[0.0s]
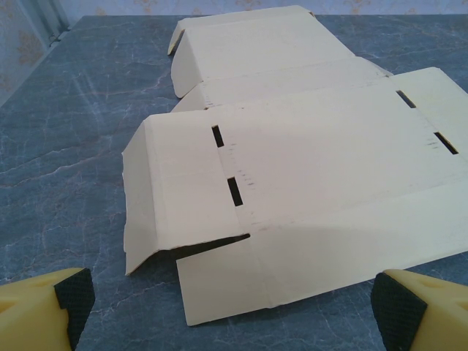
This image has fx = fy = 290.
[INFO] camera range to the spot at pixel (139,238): 16.6 centimeters.
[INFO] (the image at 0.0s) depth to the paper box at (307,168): 17.8 centimeters.
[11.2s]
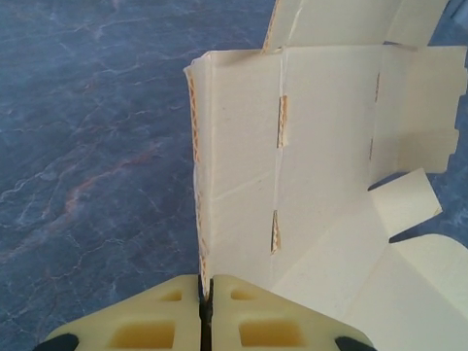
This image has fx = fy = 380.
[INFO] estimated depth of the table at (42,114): 27.9 centimeters.
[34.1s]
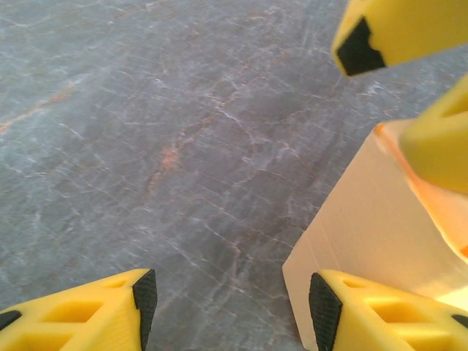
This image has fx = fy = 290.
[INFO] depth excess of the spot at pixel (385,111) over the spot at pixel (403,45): 14.8 centimeters.
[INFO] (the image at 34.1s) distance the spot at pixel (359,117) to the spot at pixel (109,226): 21.2 centimeters.
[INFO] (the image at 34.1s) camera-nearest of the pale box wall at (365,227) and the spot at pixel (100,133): The pale box wall at (365,227).
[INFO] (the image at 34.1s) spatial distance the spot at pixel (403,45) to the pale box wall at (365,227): 7.2 centimeters.
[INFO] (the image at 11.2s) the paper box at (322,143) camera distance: 17.7 centimeters.
